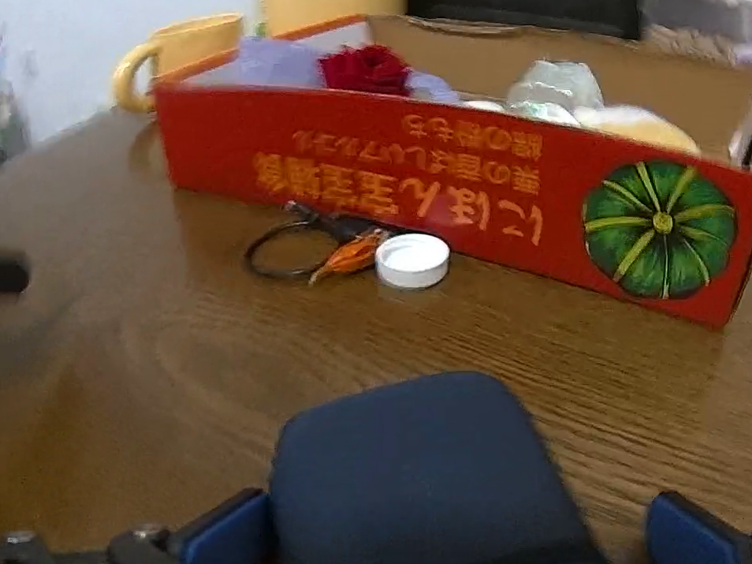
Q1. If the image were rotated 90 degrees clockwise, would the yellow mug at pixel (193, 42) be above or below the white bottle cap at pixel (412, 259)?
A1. Above.

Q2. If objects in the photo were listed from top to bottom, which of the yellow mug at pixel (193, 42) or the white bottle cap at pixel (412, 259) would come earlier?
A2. The yellow mug.

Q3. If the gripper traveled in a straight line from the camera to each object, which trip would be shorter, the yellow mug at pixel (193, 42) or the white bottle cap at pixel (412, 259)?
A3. The white bottle cap.

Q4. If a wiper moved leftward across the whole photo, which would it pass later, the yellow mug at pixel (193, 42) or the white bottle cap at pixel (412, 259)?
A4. The yellow mug.

